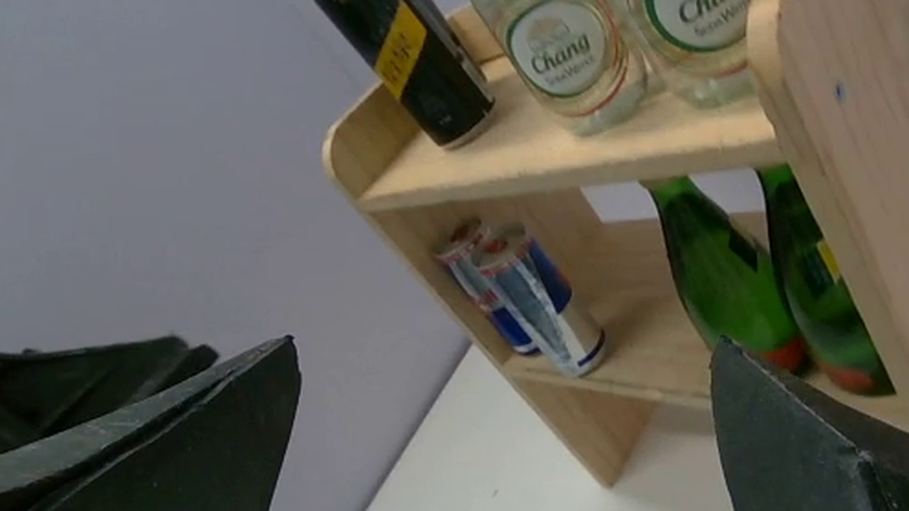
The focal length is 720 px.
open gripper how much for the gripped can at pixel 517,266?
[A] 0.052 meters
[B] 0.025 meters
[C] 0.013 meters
A
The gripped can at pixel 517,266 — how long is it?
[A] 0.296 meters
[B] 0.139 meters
B
